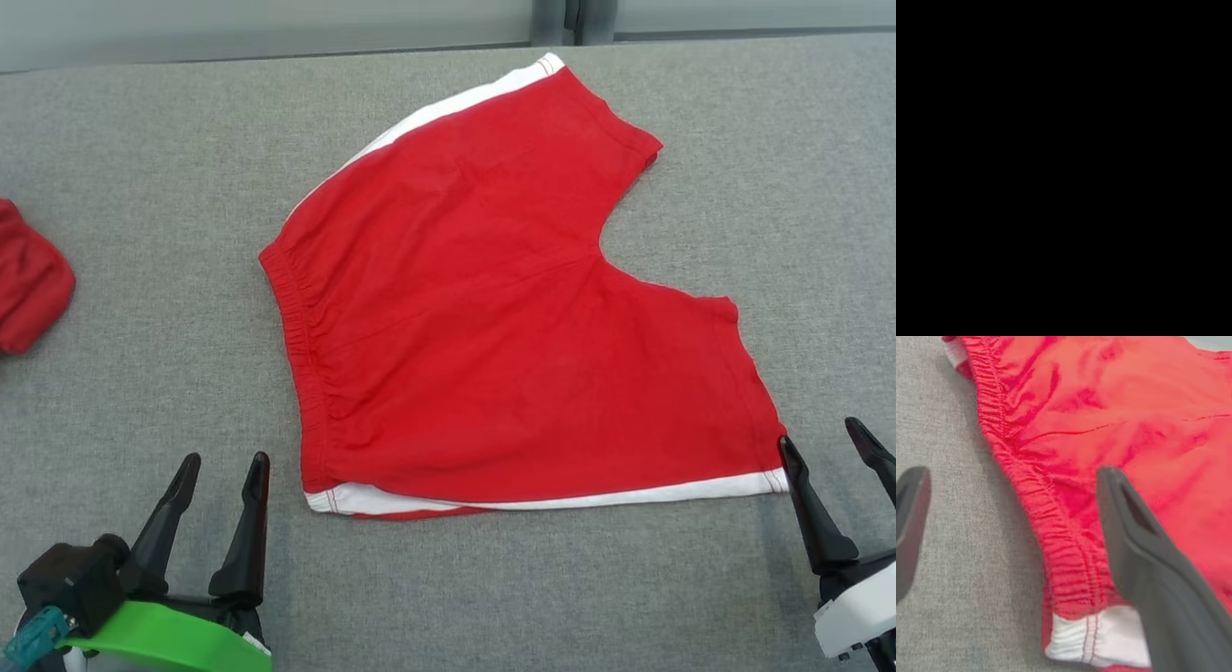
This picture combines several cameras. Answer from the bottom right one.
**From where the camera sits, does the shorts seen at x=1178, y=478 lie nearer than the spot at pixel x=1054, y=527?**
No

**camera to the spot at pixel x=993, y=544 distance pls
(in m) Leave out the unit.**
0.188

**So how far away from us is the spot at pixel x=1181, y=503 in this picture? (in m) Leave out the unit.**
0.249

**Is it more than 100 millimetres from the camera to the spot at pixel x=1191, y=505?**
Yes

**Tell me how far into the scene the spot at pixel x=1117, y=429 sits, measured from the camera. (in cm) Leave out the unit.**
24.4

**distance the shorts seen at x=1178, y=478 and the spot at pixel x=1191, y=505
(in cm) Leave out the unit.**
1.8

